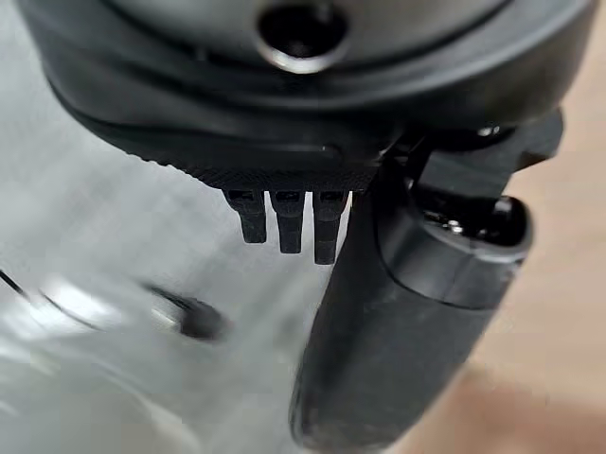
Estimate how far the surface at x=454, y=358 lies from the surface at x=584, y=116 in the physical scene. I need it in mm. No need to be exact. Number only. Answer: 222
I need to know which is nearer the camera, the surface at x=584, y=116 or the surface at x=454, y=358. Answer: surface at x=454, y=358
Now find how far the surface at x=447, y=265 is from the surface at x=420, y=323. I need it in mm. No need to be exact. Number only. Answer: 17
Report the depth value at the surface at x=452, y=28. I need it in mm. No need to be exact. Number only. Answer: 41
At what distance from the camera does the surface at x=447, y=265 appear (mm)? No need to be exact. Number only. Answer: 60
